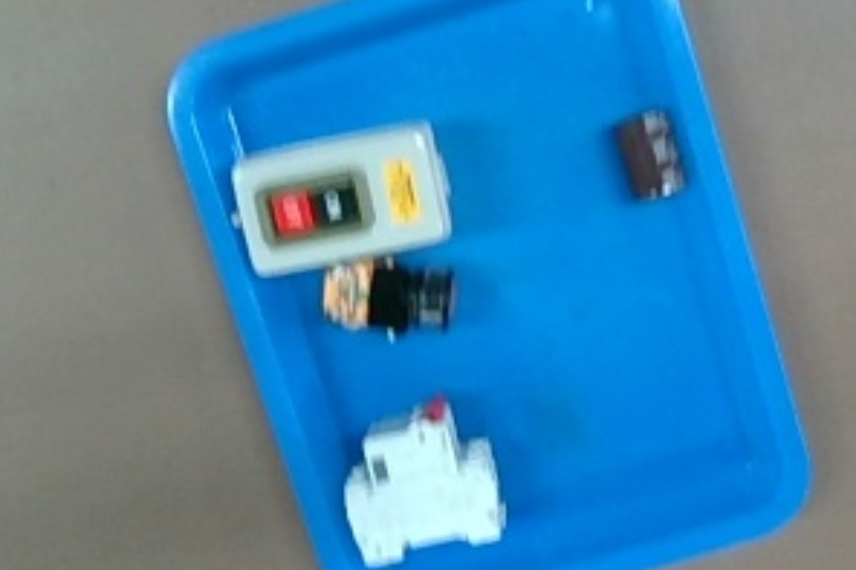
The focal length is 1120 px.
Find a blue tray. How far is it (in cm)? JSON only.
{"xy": [611, 351], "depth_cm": 61.0}
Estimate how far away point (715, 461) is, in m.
0.617
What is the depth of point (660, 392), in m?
0.613
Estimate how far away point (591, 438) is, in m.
0.617
